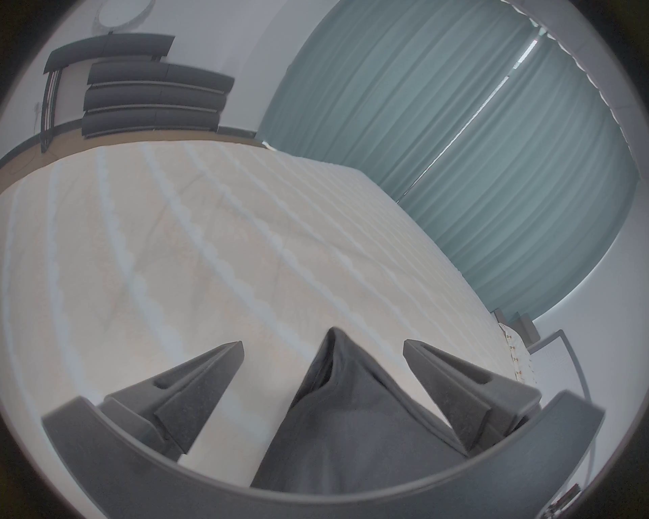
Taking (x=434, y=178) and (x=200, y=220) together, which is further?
(x=434, y=178)

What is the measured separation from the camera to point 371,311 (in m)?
0.24

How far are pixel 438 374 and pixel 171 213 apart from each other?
0.858ft

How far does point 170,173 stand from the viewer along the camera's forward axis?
18.5 centimetres

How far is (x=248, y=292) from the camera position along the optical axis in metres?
0.16

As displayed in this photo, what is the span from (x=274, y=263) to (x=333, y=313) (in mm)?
89

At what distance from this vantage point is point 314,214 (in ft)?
1.08

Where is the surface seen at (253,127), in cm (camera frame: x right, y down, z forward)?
(-83.4, -156.4, 170.1)

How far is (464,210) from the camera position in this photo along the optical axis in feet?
3.43

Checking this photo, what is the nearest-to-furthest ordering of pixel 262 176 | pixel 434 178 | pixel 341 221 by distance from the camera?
pixel 262 176 < pixel 341 221 < pixel 434 178

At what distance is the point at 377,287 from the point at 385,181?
1.22m

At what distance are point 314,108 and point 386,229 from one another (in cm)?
151.3

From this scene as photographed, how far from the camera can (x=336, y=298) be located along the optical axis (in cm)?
21.8

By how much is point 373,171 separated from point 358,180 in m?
0.59

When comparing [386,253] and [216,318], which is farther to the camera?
[386,253]

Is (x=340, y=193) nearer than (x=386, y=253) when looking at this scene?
No

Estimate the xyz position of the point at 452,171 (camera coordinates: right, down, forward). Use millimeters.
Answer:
(909, -626, 994)

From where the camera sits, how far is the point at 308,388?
0.425ft

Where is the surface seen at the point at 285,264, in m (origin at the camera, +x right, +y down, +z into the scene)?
(-0.045, 0.006, 0.208)

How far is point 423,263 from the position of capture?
54.2 centimetres

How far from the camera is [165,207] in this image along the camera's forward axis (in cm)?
15.5

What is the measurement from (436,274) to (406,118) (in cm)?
119.0

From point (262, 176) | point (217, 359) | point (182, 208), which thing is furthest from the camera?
point (262, 176)
